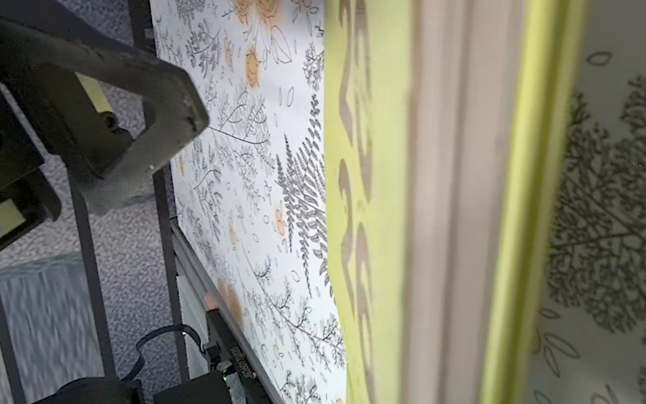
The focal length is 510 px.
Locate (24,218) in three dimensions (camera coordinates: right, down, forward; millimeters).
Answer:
(-95, 4, 187)

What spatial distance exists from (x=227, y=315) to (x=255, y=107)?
221 millimetres

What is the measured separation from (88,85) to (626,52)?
0.15 m

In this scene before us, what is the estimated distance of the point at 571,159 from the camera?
0.10 meters

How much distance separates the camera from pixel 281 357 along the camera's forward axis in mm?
330

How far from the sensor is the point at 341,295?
206 mm

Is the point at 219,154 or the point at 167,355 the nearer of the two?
the point at 219,154

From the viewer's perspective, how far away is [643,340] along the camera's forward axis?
0.10m

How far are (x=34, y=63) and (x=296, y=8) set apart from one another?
0.10m

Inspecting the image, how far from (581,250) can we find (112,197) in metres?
0.14

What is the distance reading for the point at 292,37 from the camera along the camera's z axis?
225 millimetres

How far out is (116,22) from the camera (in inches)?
23.86

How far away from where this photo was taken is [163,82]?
136 mm

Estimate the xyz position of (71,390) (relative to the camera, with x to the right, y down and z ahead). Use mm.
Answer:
(-164, 116, 391)

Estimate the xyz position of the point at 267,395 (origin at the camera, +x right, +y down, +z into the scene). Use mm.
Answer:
(-34, 125, 381)

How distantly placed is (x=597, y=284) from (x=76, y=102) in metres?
0.16

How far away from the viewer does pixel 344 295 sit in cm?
19.6

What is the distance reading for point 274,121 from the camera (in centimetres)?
26.5

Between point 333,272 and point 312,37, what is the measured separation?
92 millimetres
